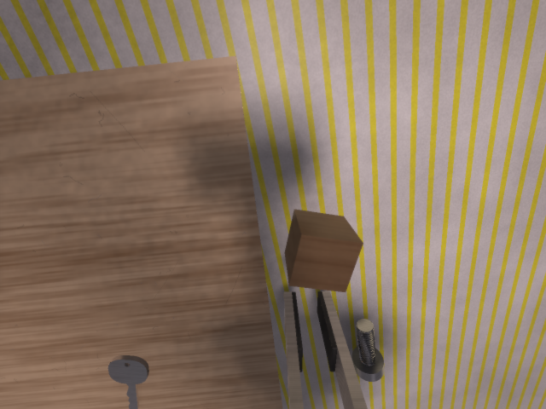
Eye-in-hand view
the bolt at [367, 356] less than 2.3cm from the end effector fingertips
Nope.
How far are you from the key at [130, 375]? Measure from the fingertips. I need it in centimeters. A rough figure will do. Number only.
13
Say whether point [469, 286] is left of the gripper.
Nope.
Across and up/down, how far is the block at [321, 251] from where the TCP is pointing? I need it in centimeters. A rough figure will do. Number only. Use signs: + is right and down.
0, -4
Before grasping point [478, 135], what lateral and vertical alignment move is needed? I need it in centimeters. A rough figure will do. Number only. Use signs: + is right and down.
8, -9
